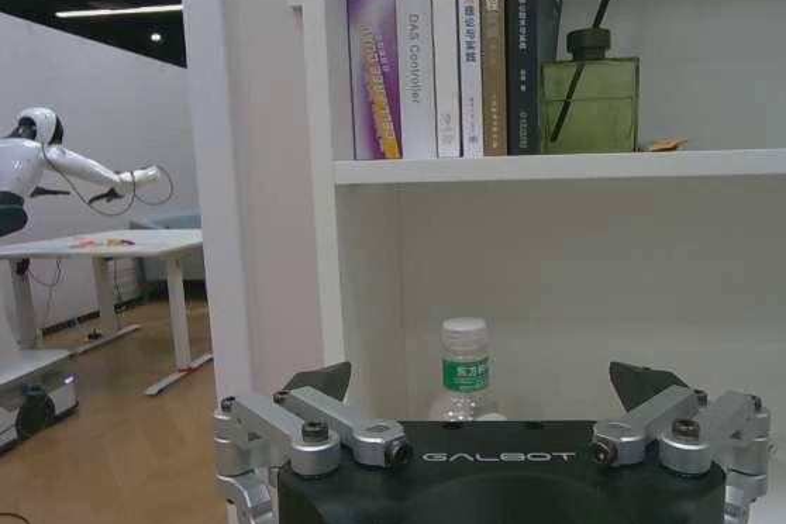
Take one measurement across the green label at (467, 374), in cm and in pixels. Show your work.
True size ≈ 3.9 cm
Edges: (442, 376), (487, 374)
Size in pixels = √((487 − 442)² + (376 − 374)²) = 45 px
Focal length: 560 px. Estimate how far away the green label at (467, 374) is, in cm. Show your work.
Depth = focal length × true size / size in pixels = 560 × 3.9 / 45 = 48.5 cm
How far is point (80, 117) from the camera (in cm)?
382.7
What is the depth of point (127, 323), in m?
3.898
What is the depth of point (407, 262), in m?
0.680
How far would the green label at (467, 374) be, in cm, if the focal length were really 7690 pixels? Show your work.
Depth = focal length × true size / size in pixels = 7690 × 3.9 / 45 = 666.5 cm
